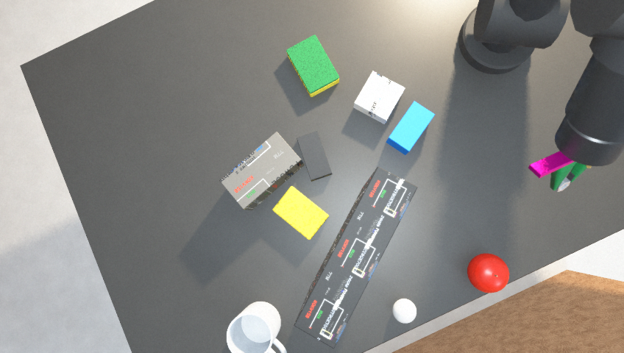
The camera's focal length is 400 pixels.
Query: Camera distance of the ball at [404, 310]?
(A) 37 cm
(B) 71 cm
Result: (B)
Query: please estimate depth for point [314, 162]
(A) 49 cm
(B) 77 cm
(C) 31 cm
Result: (B)
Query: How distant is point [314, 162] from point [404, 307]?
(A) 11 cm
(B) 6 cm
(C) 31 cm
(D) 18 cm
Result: (C)
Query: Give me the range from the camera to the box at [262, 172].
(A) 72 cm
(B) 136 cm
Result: (A)
